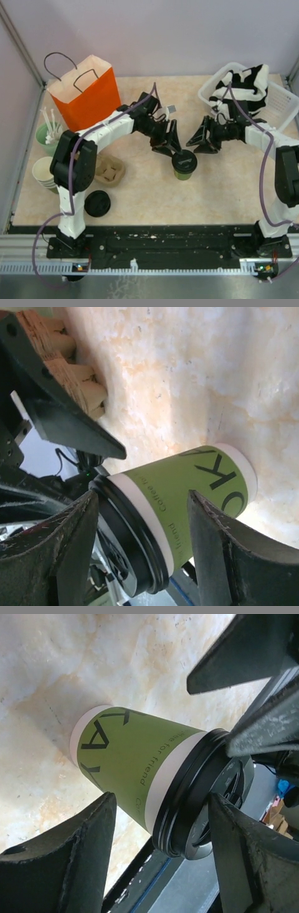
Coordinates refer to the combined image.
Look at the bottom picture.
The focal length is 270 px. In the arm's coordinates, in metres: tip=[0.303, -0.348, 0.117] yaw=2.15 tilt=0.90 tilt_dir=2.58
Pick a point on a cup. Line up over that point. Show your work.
Cup: pixel (136, 760)
Where the gripper would land: (161, 798)
Gap right in the image ≈ 0.006 m, ignoring height (the point only appears left of the landing spot because of the viewpoint)
Gap up in the image ≈ 0.011 m
Image right, in the arm's axes = (cos(yaw), sin(yaw)) = (cos(2.15), sin(2.15)) = (-0.547, 0.837)
Image up, in the arm's axes = (-sin(yaw), cos(yaw)) = (-0.837, -0.547)
Move = gap right × image right + gap up × image up = 0.006 × (-0.547, 0.837) + 0.011 × (-0.837, -0.547) = (-0.012, -0.001) m
Goal = tip + move = (0.303, -0.348) + (-0.012, -0.001) = (0.291, -0.349) m
Length of the move = √((-0.012)² + (-0.001)²) = 0.012 m
Lined up before moving (within 0.02 m)? 0.012 < 0.02, so yes
